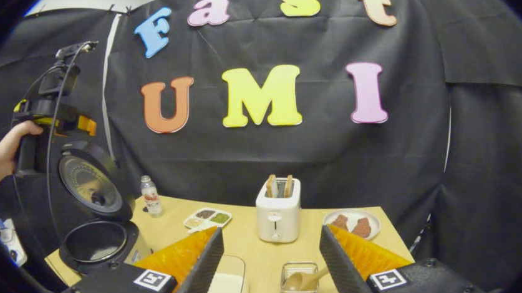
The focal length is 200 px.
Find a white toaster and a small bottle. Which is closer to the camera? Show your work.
White toaster: at (276, 209), depth ≈ 54.4 cm
Small bottle: at (149, 189), depth ≈ 70.1 cm
Compare the depths: 54.4 < 70.1
Closer to the camera: white toaster
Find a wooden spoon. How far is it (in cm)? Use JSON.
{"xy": [301, 282], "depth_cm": 31.6}
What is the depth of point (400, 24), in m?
0.650
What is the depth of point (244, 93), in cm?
87.3
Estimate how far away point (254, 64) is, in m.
0.845
